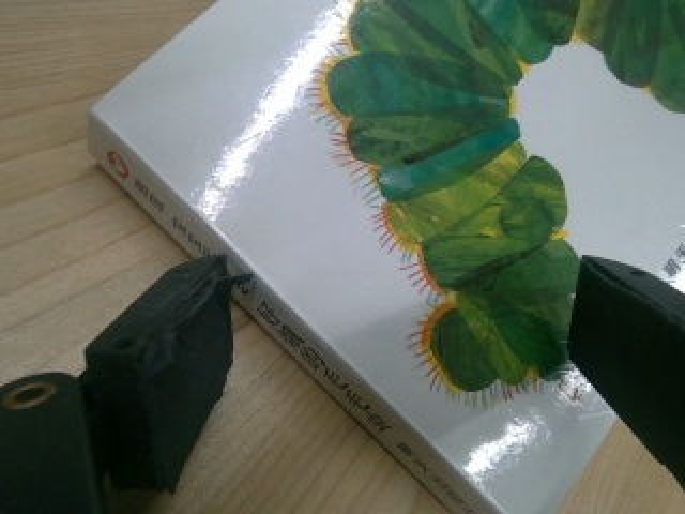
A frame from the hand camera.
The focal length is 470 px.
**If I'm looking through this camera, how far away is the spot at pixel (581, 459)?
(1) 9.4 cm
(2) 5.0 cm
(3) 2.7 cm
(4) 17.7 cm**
1

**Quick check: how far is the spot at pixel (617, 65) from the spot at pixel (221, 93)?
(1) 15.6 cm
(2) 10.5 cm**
2

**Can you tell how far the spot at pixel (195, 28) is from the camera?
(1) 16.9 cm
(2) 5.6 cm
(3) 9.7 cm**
3

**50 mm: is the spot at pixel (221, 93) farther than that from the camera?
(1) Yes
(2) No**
1

